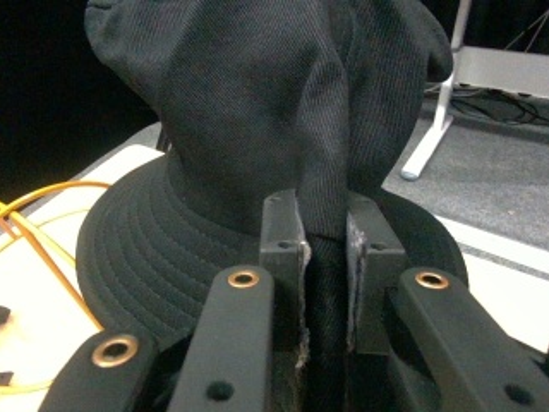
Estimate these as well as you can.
The depth of pixel <438, 117> is 1.7 m.
The straight-line distance between pixel <532, 84> and pixel <452, 213> is 0.6 m.
The vector from pixel <402, 184> to pixel <18, 136> has a length of 1.4 m.
From the lens, pixel <402, 184> is about 1.5 m away.
In this image, the depth of pixel <476, 263> is roughly 0.5 m.
